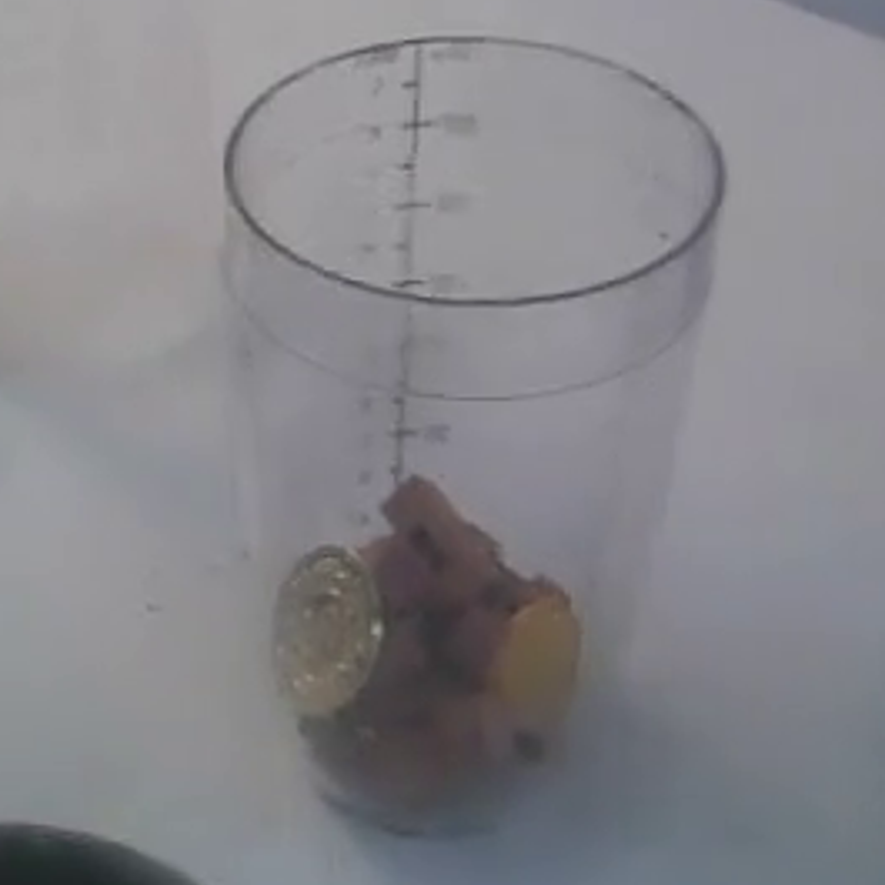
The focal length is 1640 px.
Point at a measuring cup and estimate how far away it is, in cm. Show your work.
Pixel: (469, 218)
Edges: (455, 828), (479, 40)
Apparent size = sqrt((479 - 455)^2 + (828 - 40)^2) = 788 px
Physical size: about 16.3 cm
Depth = focal length * physical size / apparent size = 1640 * 16.3 / 788 = 33.9 cm
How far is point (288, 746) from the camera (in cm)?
37.2
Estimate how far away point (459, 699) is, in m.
0.322
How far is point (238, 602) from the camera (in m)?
0.409
